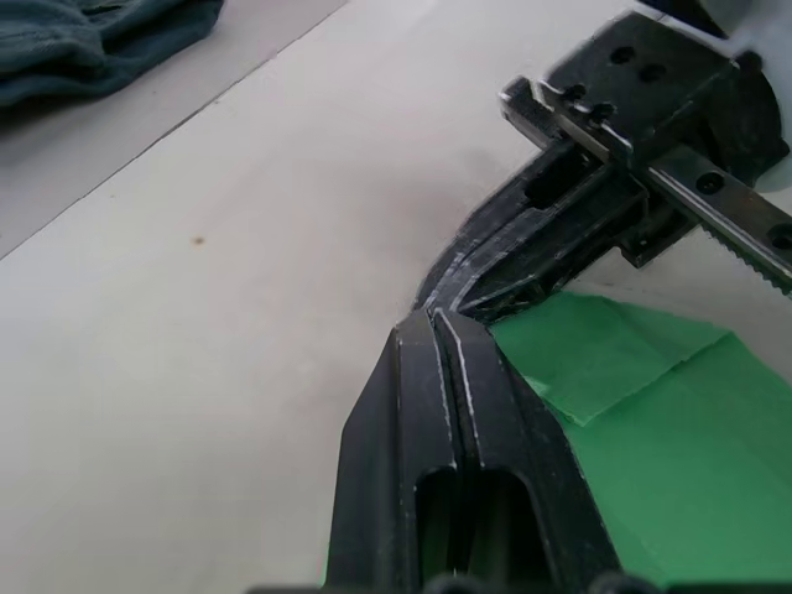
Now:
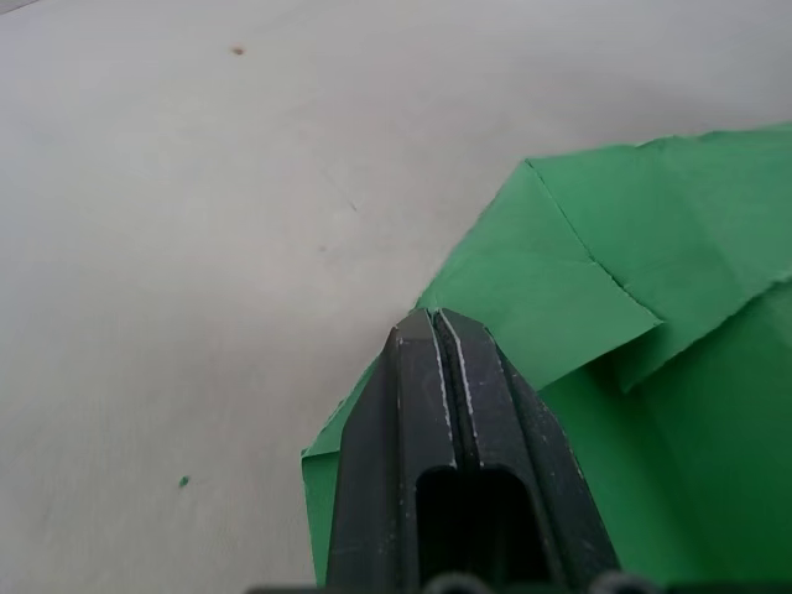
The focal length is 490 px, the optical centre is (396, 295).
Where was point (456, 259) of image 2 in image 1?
hidden
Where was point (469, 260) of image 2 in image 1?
hidden
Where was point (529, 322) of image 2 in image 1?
hidden
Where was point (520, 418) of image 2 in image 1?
on the gripper
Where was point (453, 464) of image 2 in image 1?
on the gripper
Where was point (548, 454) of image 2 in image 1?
on the gripper
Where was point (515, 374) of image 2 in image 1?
on the gripper
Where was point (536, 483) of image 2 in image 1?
on the gripper
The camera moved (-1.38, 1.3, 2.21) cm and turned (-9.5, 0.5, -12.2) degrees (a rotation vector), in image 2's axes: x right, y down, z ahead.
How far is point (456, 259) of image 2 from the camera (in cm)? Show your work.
Match in image 1: hidden, so can't triangulate
Depth ~ 12.0 cm
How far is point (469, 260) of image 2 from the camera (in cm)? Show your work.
Match in image 1: hidden, so can't triangulate
Depth ~ 11.6 cm
